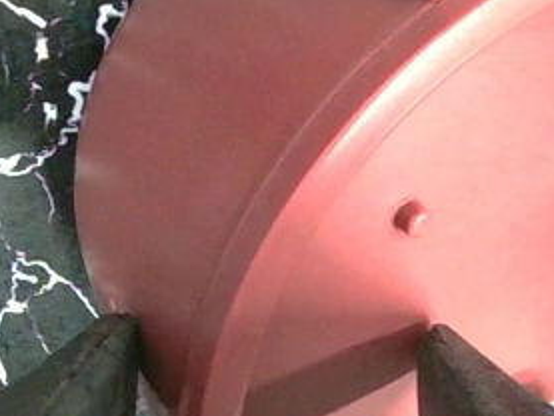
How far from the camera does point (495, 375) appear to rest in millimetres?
112

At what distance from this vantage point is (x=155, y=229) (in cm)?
13.5

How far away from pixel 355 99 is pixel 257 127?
17mm

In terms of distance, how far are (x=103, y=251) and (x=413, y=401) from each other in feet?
0.201

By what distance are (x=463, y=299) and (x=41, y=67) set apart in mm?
104

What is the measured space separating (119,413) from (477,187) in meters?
0.063

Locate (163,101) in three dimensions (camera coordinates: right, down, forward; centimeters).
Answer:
(-1.9, -1.8, 14.4)

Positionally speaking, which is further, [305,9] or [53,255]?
[53,255]

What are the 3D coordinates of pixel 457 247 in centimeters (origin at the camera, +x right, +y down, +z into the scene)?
(2.9, 0.6, 13.9)

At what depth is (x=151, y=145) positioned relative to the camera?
14.3cm

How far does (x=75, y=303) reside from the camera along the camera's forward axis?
0.221 metres

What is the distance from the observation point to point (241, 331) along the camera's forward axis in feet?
0.379

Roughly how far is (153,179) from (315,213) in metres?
0.037

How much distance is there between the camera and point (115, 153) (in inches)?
6.06

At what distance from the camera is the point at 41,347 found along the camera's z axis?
0.223 metres

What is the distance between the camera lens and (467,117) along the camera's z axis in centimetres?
12.6

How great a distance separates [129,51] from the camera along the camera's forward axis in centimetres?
16.2

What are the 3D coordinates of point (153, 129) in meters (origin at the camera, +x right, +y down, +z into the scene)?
(-0.020, -0.013, 0.144)

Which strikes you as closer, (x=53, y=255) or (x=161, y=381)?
(x=161, y=381)

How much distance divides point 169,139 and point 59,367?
0.041 metres
